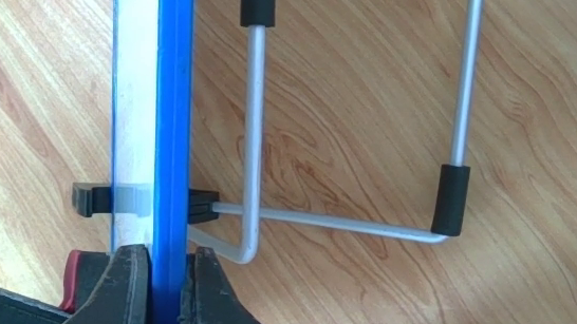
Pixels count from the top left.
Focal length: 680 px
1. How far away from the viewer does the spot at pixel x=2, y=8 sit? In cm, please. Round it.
37
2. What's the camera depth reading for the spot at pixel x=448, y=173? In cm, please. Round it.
28
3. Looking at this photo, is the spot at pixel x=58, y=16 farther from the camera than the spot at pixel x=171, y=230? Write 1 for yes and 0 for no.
1
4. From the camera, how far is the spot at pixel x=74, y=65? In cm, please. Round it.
35
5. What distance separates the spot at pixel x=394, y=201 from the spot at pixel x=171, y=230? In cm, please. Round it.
19
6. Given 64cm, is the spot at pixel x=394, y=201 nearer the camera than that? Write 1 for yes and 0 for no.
1
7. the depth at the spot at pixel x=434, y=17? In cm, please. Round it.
28
